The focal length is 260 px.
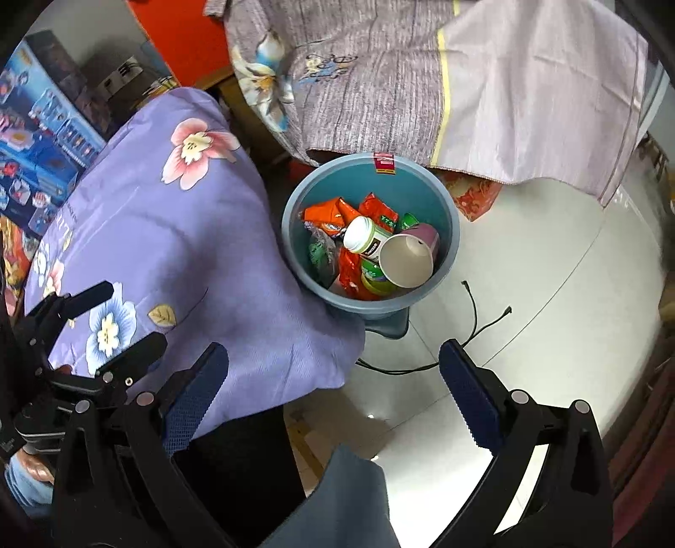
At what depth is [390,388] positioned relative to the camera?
630mm

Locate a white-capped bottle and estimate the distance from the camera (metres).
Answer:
(365, 238), 0.349 metres

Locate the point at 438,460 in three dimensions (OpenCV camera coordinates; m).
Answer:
(0.288, 0.516, 0.529)

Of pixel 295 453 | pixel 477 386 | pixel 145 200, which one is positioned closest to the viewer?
pixel 477 386

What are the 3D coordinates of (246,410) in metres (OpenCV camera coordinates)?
(-0.093, 0.147, 0.236)

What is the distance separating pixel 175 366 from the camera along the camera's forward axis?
23.0 cm

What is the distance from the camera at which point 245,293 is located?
24.2cm

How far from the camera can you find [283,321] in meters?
0.233

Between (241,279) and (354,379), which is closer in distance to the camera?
(241,279)

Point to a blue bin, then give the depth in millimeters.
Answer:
(447,253), 291 millimeters

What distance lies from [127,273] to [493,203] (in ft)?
3.130

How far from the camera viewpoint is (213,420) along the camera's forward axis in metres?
0.224

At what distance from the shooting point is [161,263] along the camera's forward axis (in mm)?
279

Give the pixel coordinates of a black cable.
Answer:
[475, 321]

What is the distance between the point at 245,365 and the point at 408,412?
1.803ft

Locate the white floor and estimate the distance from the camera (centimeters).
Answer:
(549,316), 59.5 centimeters

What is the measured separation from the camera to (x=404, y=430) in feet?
1.912

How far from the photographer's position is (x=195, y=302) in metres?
0.250

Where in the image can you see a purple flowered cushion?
[169,236]

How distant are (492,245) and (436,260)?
0.536 meters

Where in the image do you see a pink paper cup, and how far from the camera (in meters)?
(407, 259), 0.324 meters

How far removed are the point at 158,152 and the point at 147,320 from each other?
30.6cm

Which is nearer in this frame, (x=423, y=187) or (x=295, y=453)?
(x=423, y=187)
